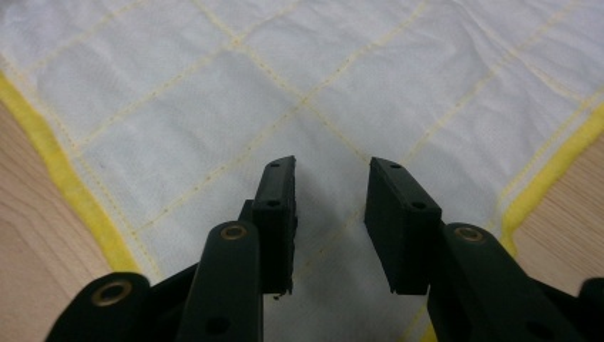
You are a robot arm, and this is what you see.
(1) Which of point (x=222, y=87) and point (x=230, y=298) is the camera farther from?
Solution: Point (x=222, y=87) is the more distant one.
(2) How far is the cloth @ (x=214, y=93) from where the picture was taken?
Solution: It's about 15.7 cm away.
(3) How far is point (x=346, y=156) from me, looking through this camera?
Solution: Maybe 14.6 cm.
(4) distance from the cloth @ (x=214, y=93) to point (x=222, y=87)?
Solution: My estimate is 0.5 cm.
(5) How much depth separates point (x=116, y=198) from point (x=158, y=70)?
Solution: Roughly 2.7 cm.
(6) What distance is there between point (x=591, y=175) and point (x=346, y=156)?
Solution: 11.6 cm or so.
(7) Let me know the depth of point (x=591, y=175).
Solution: Roughly 14.5 cm from the viewpoint.
